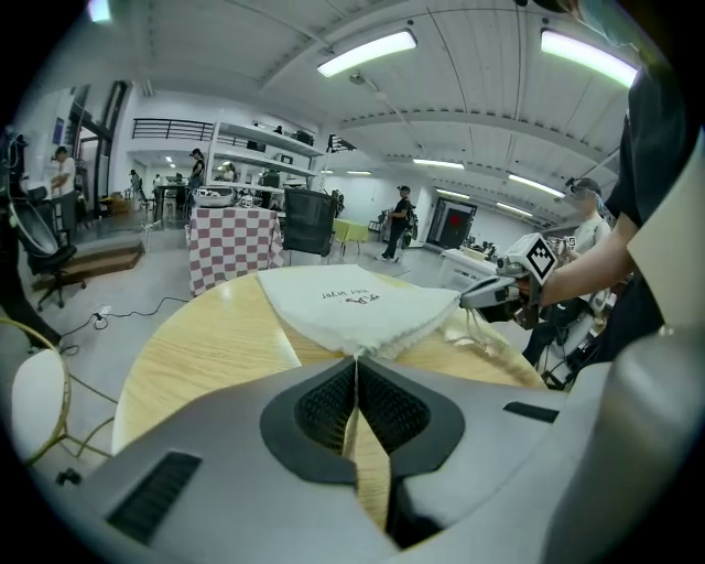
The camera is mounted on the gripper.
From the viewpoint of this photo, the surface at (404, 133) is 2.9 m away.
The surface at (485, 159) appears at a camera distance of 2.7 m.
Measured from the camera, the closer of the surface at (270, 310) and the surface at (396, 136) is the surface at (270, 310).
